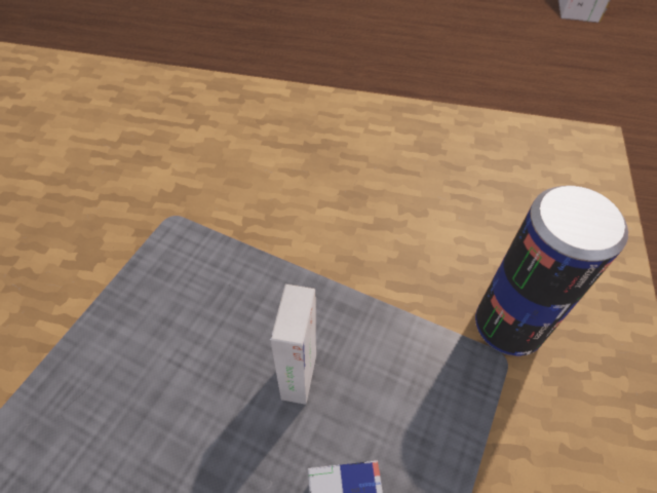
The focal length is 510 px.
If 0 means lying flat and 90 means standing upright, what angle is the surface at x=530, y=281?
~90°
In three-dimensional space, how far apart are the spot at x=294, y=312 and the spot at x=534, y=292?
~5.7 in
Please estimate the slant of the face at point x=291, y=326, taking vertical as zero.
~90°
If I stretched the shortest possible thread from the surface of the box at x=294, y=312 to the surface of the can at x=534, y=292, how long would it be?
~4.9 in
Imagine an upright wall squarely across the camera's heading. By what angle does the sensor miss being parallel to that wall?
~55°
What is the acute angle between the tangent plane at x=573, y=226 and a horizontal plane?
~0°
